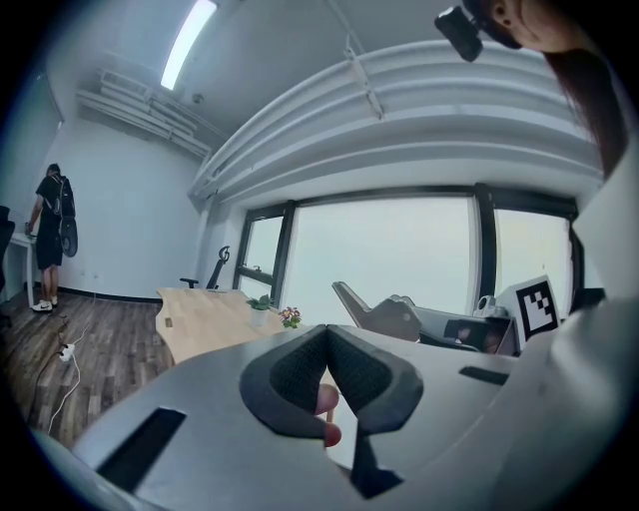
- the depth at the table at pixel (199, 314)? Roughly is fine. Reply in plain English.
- The table at pixel (199, 314) sits about 678 mm away.
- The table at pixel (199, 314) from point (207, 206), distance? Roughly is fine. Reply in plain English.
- Just about 2146 mm.
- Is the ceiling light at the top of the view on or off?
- On
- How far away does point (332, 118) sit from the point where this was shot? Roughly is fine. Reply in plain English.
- I'd estimate 715 mm.
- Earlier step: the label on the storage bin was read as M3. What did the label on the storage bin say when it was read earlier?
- The storage bin's label said M3.
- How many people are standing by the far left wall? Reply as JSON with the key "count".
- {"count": 1}
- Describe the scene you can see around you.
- You are in a white-walled room with large dark-framed windows, thick white pipes running near the ceiling and a dark wood-look floor. A pale wooden table with a potted plant stands beyond your dark gripper fingers, and a black-and-white square marker is on the right. Someone in dark clothes with a backpack stands at the far left, and part of another person's head shows at the top right.
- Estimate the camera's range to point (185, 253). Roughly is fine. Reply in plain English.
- Depth: 2142 mm.
